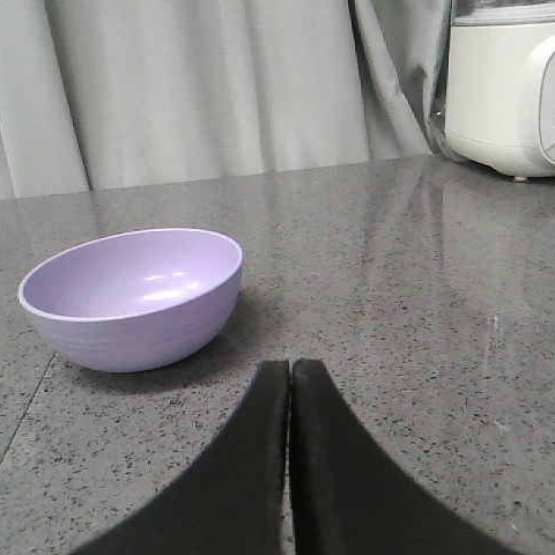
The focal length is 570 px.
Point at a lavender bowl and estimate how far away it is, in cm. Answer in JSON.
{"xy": [128, 301], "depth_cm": 40.3}
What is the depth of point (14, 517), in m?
0.256
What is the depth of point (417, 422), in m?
0.292
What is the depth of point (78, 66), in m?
0.725
